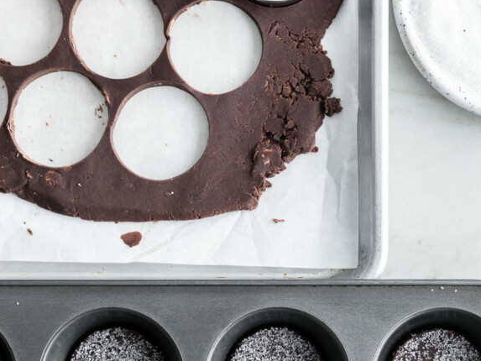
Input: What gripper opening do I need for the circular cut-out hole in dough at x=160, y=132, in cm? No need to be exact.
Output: Somewhere near 5 centimetres.
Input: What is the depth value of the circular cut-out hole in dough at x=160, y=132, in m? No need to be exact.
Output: I'd say 0.52 metres.
